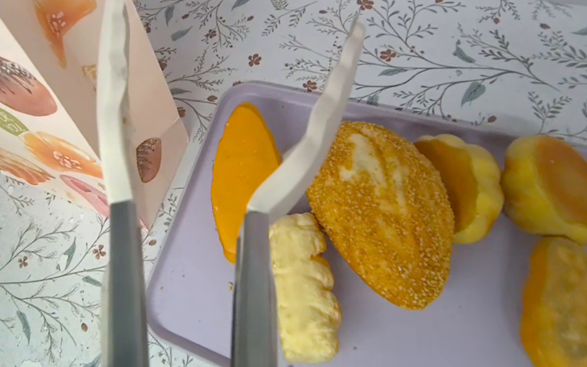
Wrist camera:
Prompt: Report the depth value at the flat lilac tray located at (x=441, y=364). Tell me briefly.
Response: Estimated at 36.9 cm.

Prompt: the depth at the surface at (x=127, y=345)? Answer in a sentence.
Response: The depth is 8.5 cm.

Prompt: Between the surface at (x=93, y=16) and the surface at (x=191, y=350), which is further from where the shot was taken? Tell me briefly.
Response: Probably the surface at (x=191, y=350).

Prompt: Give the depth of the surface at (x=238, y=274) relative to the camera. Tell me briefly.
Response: Estimated at 10.4 cm.

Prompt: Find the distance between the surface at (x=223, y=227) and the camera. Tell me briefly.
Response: Around 37.3 cm.

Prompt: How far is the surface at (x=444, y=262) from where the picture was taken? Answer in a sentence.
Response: Its depth is about 33.9 cm.

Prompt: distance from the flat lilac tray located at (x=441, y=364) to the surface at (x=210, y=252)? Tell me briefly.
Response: Roughly 20.5 cm.

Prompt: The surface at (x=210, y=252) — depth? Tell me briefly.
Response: Roughly 39.8 cm from the viewpoint.

